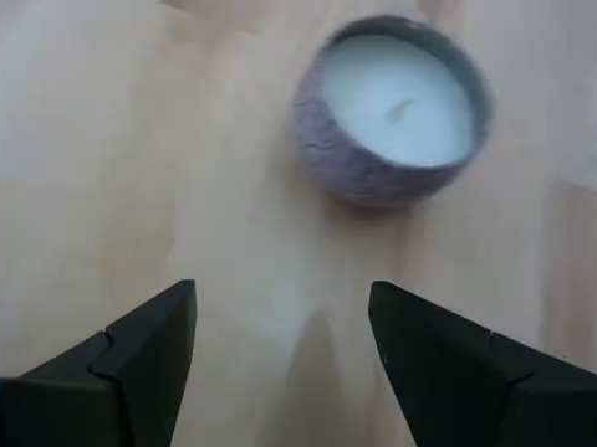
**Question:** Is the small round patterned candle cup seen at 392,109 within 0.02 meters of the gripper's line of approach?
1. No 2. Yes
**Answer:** 1

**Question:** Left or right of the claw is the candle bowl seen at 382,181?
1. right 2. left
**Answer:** 1

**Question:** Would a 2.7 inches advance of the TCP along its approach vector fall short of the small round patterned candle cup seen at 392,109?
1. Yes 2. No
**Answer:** 2

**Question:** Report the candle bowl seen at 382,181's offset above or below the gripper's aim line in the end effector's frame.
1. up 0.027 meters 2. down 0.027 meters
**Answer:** 1

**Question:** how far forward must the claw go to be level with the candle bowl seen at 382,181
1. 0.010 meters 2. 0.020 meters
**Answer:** 2

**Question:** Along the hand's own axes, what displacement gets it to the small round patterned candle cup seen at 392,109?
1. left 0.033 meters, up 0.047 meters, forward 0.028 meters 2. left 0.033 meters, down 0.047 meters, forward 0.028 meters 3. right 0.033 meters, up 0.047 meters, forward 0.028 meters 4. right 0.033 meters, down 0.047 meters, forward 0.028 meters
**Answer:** 3

